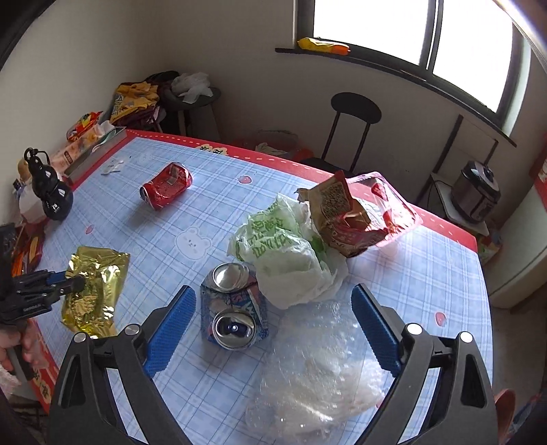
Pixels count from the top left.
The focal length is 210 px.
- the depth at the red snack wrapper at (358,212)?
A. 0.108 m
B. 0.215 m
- B
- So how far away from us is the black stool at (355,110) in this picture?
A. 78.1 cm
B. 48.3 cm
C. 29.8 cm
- A
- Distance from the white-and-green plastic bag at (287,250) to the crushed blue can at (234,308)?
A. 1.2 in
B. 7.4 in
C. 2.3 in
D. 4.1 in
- D
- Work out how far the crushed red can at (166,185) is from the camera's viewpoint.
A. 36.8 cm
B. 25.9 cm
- A
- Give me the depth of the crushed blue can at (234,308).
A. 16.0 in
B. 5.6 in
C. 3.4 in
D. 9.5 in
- D
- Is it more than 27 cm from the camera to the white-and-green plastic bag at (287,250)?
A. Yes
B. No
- B
